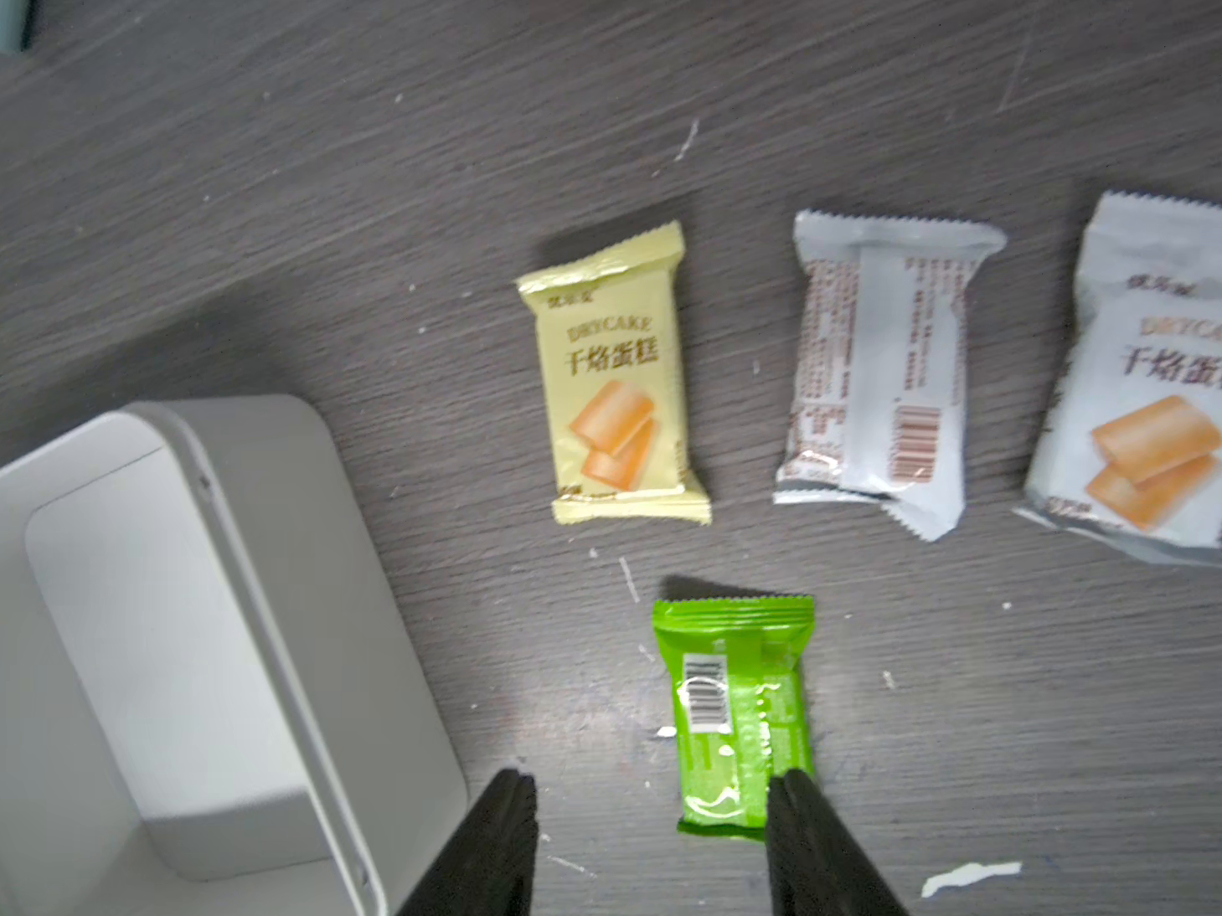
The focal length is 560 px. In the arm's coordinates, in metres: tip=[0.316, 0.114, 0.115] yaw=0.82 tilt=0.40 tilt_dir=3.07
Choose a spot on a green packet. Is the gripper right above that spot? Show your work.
Green packet: at (731, 643)
Spot straight below the gripper: (749, 580)
Gap right in the picture ≈ -0.004 m
Gap up in the picture ≈ -0.018 m
Picture right, in the arm's axes = (cos(yaw), sin(yaw)) = (cos(0.82), sin(0.82)) = (0.682, 0.731)
Picture up, in the arm's axes = (-sin(yaw), cos(yaw)) = (-0.731, 0.682)
Move = gap right * picture right + gap up * picture up = -0.004 * (0.682, 0.731) + (-0.018) * (-0.731, 0.682) = (0.010, -0.015) m
Target = tip + move = (0.316, 0.114) + (0.010, -0.015) = (0.326, 0.099) m
Length of the move = sqrt(0.010^2 + (-0.015)^2) = 0.018 m
Lined up (within 0.02 m)? 0.018 < 0.02, so yes
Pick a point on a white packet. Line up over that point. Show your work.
White packet: at (877, 409)
Spot straight below the gripper: (749, 580)
Gap right in the picture ≈ 0.037 m
Gap up in the picture ≈ 0.057 m
Picture right, in the arm's axes = (cos(yaw), sin(yaw)) = (cos(0.82), sin(0.82)) = (0.682, 0.731)
Picture up, in the arm's axes = (-sin(yaw), cos(yaw)) = (-0.731, 0.682)
Move = gap right * picture right + gap up * picture up = 0.037 * (0.682, 0.731) + 0.057 * (-0.731, 0.682) = (-0.016, 0.066) m
Target = tip + move = (0.316, 0.114) + (-0.016, 0.066) = (0.300, 0.180) m
Length of the move = sqrt((-0.016)^2 + 0.066^2) = 0.068 m
Lined up to begin with (within 0.02 m)? 0.068 >= 0.02, so no
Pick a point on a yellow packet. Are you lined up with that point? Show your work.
Yellow packet: at (598, 301)
Spot straight below the gripper: (749, 580)
Gap right in the picture ≈ -0.048 m
Gap up in the picture ≈ 0.087 m
Picture right, in the arm's axes = (cos(yaw), sin(yaw)) = (cos(0.82), sin(0.82)) = (0.682, 0.731)
Picture up, in the arm's axes = (-sin(yaw), cos(yaw)) = (-0.731, 0.682)
Move = gap right * picture right + gap up * picture up = -0.048 * (0.682, 0.731) + 0.087 * (-0.731, 0.682) = (-0.096, 0.024) m
Target = tip + move = (0.316, 0.114) + (-0.096, 0.024) = (0.220, 0.138) m
Length of the move = sqrt((-0.096)^2 + 0.024^2) = 0.099 m
Lined up (within 0.02 m)? 0.099 >= 0.02, so no
